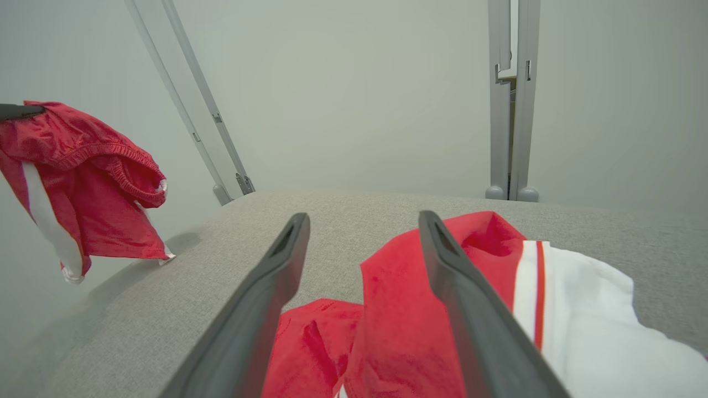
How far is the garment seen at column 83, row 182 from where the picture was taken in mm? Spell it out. three hundred fifty-seven millimetres
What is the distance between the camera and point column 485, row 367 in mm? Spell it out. fifty-eight millimetres
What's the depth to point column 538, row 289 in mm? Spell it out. one hundred forty millimetres
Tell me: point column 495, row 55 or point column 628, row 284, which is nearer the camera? point column 628, row 284
